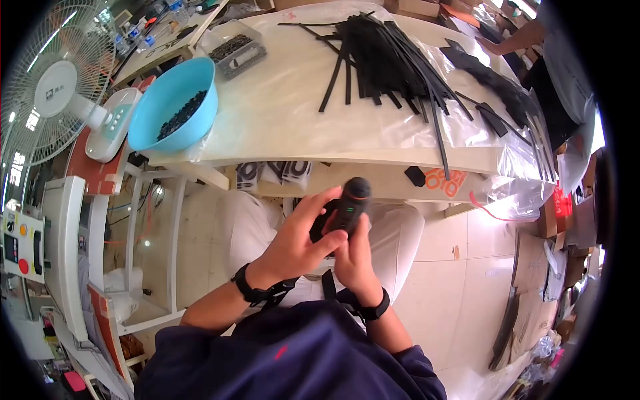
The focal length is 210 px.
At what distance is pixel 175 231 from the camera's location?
952 millimetres

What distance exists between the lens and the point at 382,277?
0.455 m

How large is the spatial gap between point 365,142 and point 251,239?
0.387 m

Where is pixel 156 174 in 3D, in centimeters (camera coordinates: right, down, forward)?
(-85.5, -14.5, 102.1)

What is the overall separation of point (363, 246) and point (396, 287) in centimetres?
29.9

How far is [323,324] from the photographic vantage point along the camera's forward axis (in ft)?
0.978

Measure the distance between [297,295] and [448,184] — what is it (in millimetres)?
644

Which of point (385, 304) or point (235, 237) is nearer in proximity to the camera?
point (385, 304)

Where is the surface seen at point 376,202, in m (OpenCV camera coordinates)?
(0.304, 0.017, 0.751)

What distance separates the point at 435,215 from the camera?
38.29 inches

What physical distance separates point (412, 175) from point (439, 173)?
4.80 inches

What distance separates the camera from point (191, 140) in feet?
1.143

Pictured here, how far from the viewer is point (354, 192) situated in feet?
0.751

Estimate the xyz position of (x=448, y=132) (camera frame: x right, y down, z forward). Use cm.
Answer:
(29.6, -13.0, 30.8)

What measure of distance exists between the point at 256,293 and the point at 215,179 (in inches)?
18.05

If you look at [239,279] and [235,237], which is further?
[235,237]

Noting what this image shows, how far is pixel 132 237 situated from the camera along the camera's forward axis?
3.302 feet

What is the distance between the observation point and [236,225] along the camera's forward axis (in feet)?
1.812

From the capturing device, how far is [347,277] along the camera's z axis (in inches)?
11.15

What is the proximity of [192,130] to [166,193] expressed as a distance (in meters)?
1.166
